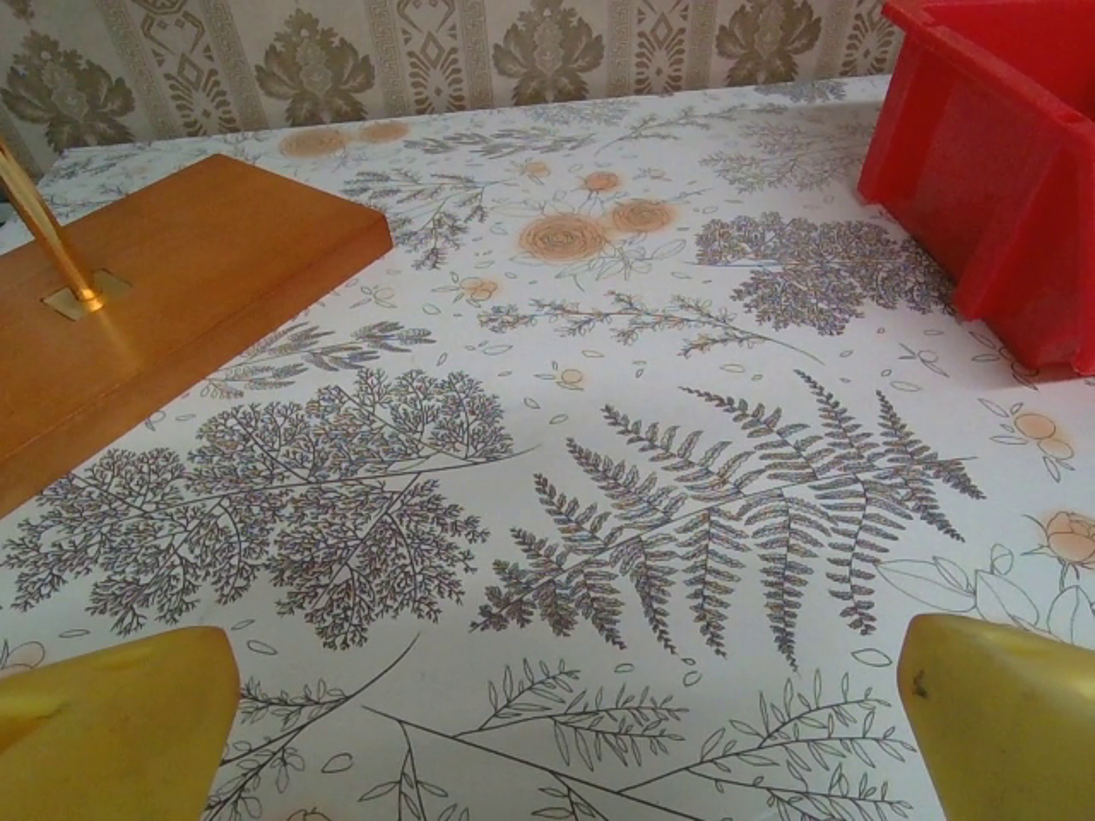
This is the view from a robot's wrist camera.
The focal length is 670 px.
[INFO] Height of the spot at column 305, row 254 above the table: 1.6 cm
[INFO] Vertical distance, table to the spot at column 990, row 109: 6.7 cm
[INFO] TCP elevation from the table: 7.6 cm
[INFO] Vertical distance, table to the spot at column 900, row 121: 4.5 cm
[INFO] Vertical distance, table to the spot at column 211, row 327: 1.5 cm
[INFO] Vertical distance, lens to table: 16.8 cm
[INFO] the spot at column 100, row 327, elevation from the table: 1.6 cm
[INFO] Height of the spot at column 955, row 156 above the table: 4.3 cm
